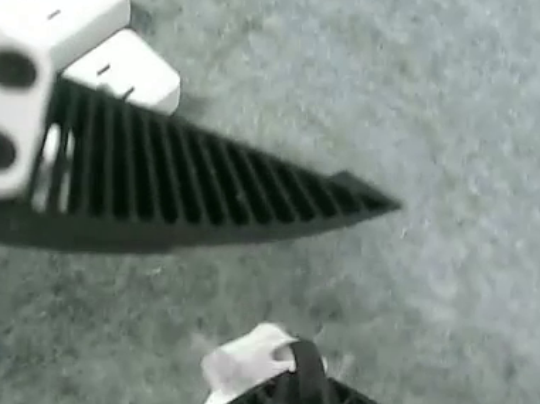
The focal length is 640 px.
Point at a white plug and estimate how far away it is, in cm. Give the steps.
Position in the image: (124, 65)
Opposite edges: (90, 51), (180, 85)
Span in the image = √((180 - 90)² + (85 - 51)²) = 96 px
True span ≈ 3.5 cm
Distance = focal length × true span / span in the image = 640 × 3.5 / 96 = 23.3 cm
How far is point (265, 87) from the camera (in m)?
0.269
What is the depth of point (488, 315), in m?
0.269
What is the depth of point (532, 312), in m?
0.276
